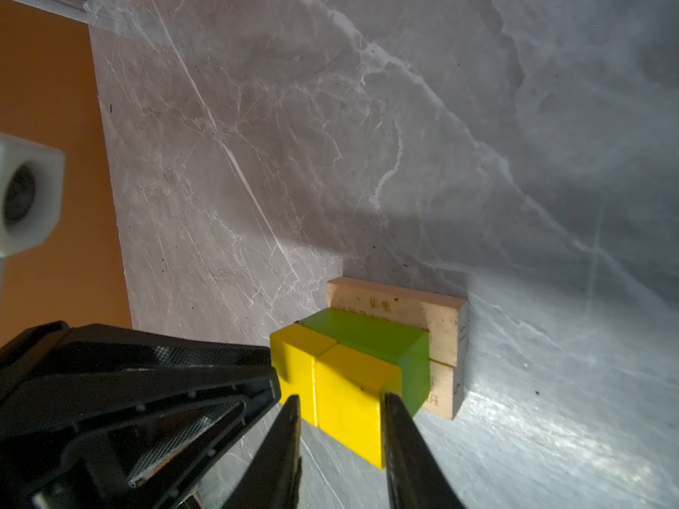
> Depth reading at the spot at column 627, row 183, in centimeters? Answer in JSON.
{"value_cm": 8.9}
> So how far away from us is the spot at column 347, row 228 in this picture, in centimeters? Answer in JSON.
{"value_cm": 16.8}
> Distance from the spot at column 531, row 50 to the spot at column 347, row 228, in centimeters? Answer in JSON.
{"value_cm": 10.8}
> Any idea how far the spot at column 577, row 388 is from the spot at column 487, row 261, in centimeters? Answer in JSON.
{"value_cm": 5.3}
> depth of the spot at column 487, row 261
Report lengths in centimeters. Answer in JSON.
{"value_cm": 12.1}
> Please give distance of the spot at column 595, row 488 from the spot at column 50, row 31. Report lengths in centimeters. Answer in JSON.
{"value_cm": 76.9}
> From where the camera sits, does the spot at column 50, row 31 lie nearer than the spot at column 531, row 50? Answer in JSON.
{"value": false}
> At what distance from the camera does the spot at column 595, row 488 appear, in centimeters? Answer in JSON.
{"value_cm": 10.9}
